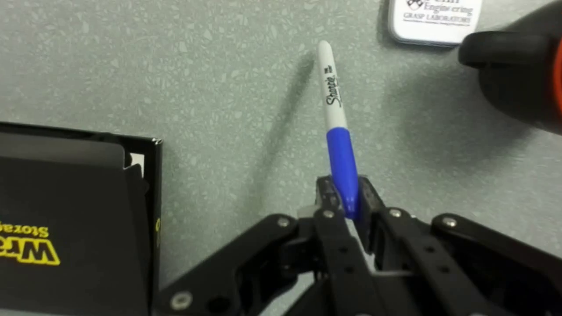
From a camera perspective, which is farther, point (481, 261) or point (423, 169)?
point (423, 169)

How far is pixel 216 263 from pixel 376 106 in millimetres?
197

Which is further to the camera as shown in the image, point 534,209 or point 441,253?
point 534,209

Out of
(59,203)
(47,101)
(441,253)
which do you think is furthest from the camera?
(47,101)

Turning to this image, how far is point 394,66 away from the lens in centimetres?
24.8

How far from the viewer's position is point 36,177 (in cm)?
21.5

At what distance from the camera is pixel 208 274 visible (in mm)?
94

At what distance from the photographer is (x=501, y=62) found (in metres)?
0.190

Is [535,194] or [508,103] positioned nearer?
[508,103]

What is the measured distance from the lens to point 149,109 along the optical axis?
262mm

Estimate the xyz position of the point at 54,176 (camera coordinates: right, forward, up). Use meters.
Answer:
(-0.150, 0.213, -0.011)

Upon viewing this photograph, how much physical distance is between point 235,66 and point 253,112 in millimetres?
38

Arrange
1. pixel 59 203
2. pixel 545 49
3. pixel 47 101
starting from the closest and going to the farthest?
pixel 545 49 < pixel 59 203 < pixel 47 101

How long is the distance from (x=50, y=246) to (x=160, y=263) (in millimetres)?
86

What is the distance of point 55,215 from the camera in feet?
0.750

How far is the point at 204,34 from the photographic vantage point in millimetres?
248

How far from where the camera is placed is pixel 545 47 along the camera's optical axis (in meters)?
0.177

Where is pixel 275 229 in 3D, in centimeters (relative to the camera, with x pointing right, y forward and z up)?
(-0.2, 11.5, -2.5)

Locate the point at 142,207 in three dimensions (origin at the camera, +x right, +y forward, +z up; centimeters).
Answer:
(-10.3, 23.7, -3.5)

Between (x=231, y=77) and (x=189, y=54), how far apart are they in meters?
0.037

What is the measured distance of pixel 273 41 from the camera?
0.247 metres

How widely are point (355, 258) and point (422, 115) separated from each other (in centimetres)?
19.5

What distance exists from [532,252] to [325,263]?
0.068m
